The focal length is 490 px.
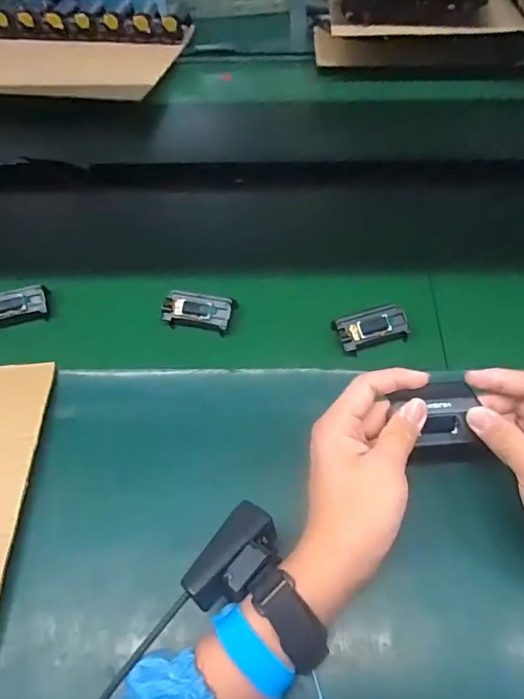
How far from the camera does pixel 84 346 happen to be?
20.10 inches

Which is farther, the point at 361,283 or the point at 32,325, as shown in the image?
the point at 361,283

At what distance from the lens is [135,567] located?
0.389 m

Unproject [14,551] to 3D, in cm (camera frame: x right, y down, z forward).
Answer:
(-19.6, 16.1, 39.5)

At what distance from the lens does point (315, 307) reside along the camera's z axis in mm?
604

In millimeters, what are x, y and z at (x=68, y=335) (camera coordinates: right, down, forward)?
(-197, -13, 517)

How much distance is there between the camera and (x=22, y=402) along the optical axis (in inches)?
17.68

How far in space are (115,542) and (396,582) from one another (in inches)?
8.99

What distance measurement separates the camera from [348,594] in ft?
0.964

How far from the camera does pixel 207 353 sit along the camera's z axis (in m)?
0.581

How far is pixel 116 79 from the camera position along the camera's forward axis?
2.838ft

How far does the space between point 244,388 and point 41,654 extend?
253 millimetres

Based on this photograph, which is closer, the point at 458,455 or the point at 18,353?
the point at 458,455

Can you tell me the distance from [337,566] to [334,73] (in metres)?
0.823

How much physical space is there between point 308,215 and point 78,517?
0.570 meters

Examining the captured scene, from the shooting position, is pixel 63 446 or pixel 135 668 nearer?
pixel 135 668

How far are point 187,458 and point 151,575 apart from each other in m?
0.098

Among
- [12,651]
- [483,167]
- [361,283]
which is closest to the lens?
[12,651]

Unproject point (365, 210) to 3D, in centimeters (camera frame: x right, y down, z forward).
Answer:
(16.5, -21.8, 77.2)

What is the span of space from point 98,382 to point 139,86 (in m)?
0.614

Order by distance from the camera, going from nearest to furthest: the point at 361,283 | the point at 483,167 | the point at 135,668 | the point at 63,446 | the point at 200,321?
1. the point at 135,668
2. the point at 63,446
3. the point at 200,321
4. the point at 361,283
5. the point at 483,167

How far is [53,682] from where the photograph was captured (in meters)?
0.340

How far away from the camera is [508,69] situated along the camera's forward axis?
78.9cm
